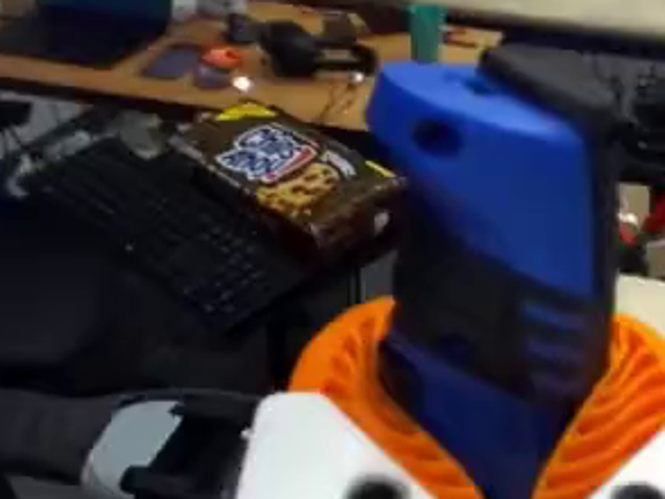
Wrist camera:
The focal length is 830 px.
The surface at (135, 180) is at a depth of 109.0 cm.
The distance of the surface at (266, 223) from the surface at (87, 173) is about 28.7 cm.
The distance between the camera and the surface at (87, 173) comes out to 111.1 cm.
As the crow flies, the surface at (373, 241) to the surface at (312, 239) is 7.8 cm.
Of the surface at (373, 241) and the surface at (271, 69), the shallower in depth is the surface at (373, 241).
The straight-line distance between the surface at (135, 180) and the surface at (448, 26) is 110.7 cm.
